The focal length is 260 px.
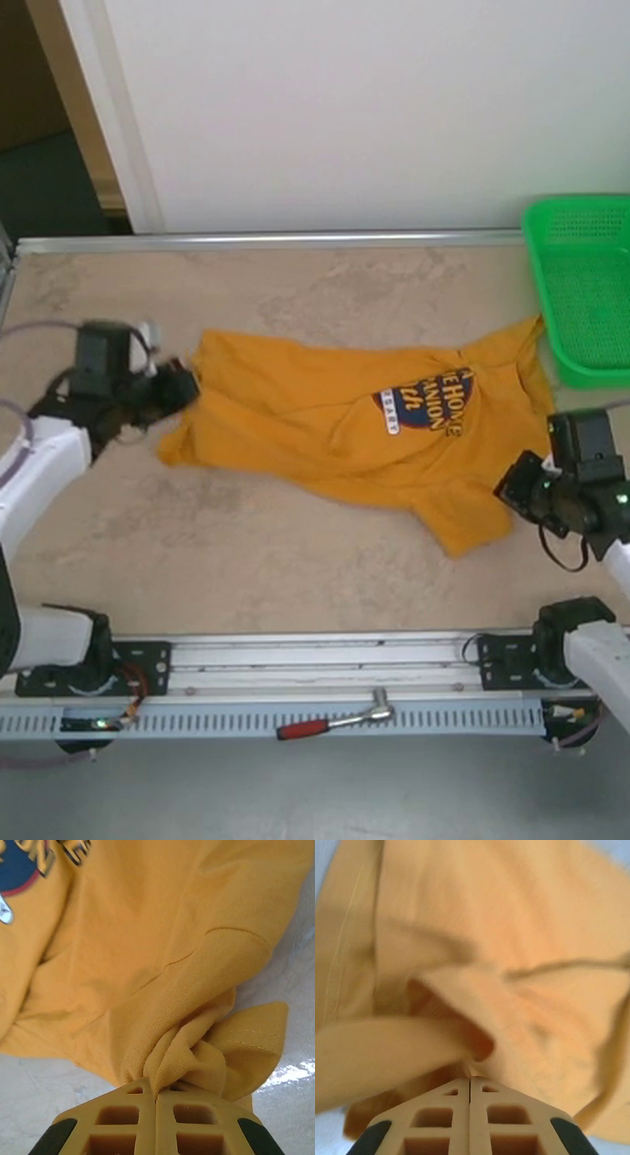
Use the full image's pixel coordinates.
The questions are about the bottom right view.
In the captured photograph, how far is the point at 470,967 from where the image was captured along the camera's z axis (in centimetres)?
14.2

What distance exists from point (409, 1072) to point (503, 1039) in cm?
4.5

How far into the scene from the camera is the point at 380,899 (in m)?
0.15

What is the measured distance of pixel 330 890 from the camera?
0.14 metres

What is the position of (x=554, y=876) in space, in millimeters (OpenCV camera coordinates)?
(72, -107, 224)

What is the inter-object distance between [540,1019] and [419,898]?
0.12 meters

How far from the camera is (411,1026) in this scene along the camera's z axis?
122mm

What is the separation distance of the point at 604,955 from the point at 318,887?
0.822 feet

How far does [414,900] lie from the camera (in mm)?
156

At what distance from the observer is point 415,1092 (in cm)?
12.7

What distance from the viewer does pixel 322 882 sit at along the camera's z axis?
0.13 meters

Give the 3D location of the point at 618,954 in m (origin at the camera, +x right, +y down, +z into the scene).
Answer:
(0.154, -0.046, 0.272)

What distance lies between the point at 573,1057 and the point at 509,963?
0.312 ft

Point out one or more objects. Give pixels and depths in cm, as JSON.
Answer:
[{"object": "orange cloth", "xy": [535, 938], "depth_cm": 20.8}]

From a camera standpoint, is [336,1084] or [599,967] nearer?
[336,1084]

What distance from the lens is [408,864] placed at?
157mm

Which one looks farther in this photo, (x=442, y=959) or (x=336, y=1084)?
(x=442, y=959)

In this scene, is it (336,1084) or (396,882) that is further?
(396,882)
